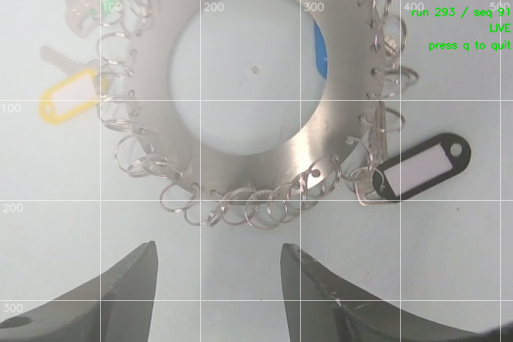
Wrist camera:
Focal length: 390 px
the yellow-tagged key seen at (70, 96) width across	1.0 in.
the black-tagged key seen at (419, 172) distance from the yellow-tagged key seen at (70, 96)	8.1 in.
